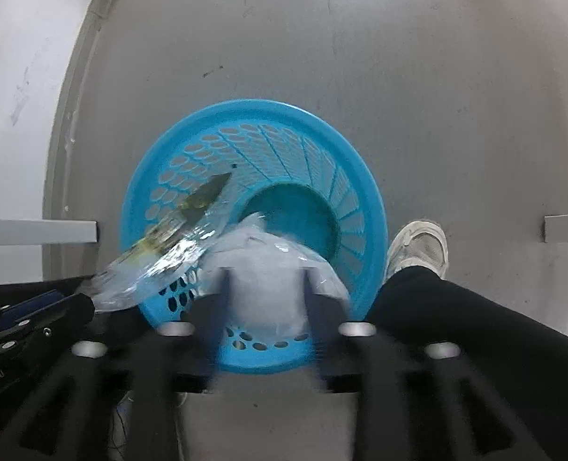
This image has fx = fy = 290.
- Please tell me the depth of point <355, 303> as seen from the camera. Round it. Spell it out.
- twenty-three centimetres
- Which is more close to camera, point <459, 190> or point <132, 29>?
- point <459, 190>
- Report the depth difference of point <214, 443> with respect to point <404, 71>. Round it. Spell it out.
- seven centimetres
- What's the 3D distance point <102, 149> to point <459, 190>? Round it. Spell it out.
- seventy-six centimetres
- Tell me the distance from the viewpoint to point <102, 149>. Round it. Spell it out.
- fifty-seven centimetres
- how far away is point <496, 224> from point <404, 71>
Round it. Spell it out.
- thirty-two centimetres
- Let me know the depth of point <496, 224>. Round it. Spell it out.
- forty-one centimetres
